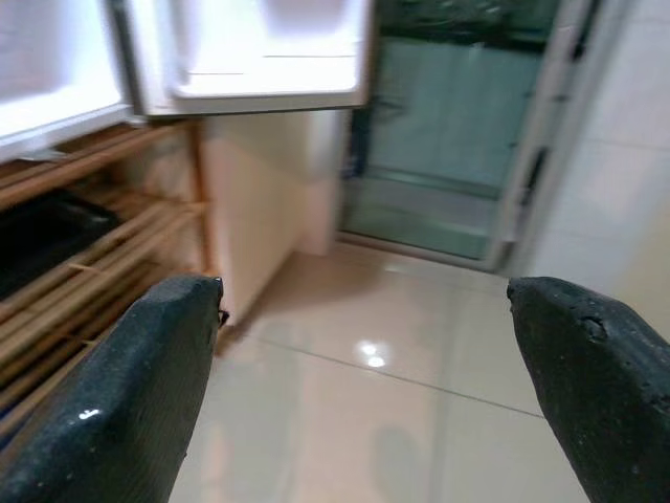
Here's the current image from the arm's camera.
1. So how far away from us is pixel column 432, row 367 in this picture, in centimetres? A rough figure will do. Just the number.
106
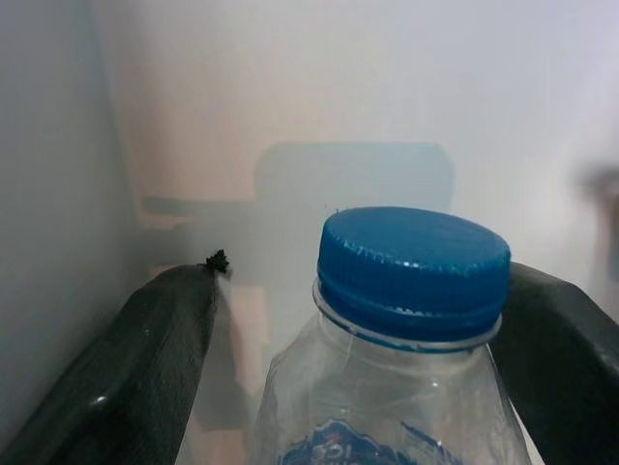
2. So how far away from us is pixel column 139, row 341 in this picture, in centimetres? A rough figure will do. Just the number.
6
